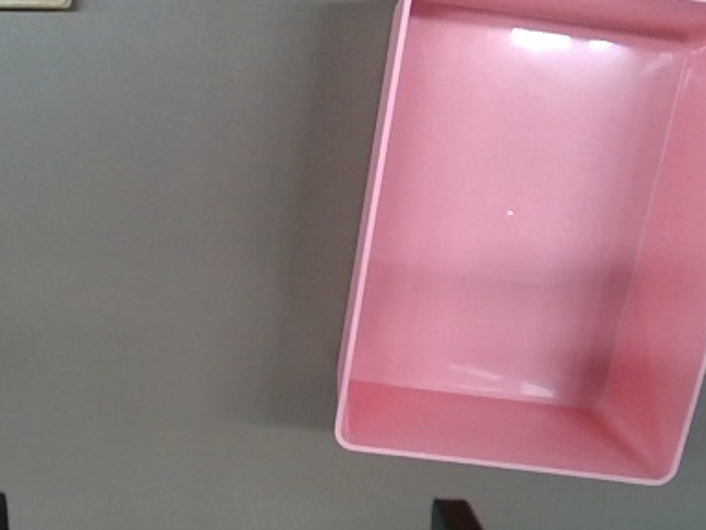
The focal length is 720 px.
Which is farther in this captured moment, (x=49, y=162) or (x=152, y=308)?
(x=152, y=308)

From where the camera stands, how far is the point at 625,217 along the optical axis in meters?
0.58

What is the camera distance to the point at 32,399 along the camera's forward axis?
57.1 centimetres

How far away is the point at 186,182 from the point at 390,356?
8.48 inches

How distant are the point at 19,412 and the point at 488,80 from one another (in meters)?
0.46

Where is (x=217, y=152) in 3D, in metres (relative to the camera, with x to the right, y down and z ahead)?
(-0.103, -0.086, 0.539)

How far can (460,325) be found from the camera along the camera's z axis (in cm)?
59.1

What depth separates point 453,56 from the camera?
538 mm

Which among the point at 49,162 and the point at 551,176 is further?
the point at 551,176

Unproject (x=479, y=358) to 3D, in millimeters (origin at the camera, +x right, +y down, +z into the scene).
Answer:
(101, 76, 600)

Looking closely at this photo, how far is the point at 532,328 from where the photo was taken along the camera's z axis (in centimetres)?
59.8

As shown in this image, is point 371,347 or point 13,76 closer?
point 13,76

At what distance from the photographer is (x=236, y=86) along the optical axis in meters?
0.53

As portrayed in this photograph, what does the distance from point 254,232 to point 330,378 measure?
0.14 m

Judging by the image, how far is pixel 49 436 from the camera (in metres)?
0.58

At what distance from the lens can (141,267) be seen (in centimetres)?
55.4

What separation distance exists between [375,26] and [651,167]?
0.24m

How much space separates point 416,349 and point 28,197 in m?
0.33

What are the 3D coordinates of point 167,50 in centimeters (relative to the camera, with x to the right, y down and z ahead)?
(-13.7, -15.8, 51.6)

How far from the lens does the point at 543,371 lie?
608mm

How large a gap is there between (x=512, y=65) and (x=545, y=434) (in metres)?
0.28
